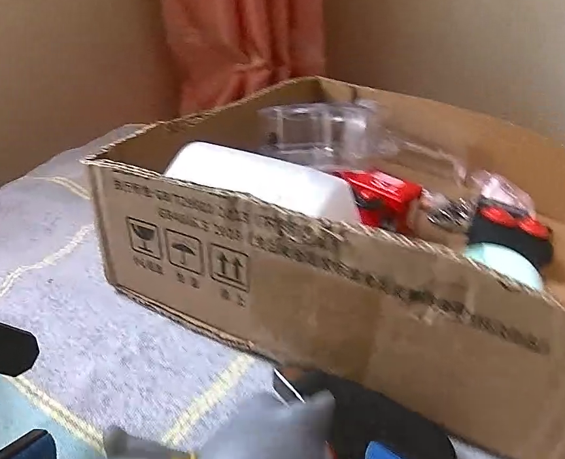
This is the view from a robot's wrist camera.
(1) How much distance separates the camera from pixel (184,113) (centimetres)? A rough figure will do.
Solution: Roughly 80 centimetres.
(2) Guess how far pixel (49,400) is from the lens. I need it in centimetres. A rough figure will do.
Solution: About 19 centimetres.
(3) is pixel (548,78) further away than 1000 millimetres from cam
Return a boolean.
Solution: false
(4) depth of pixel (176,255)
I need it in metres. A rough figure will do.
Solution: It's about 0.22 metres away.
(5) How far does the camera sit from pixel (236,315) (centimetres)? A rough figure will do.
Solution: 21 centimetres.
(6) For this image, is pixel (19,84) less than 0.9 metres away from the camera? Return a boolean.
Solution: true
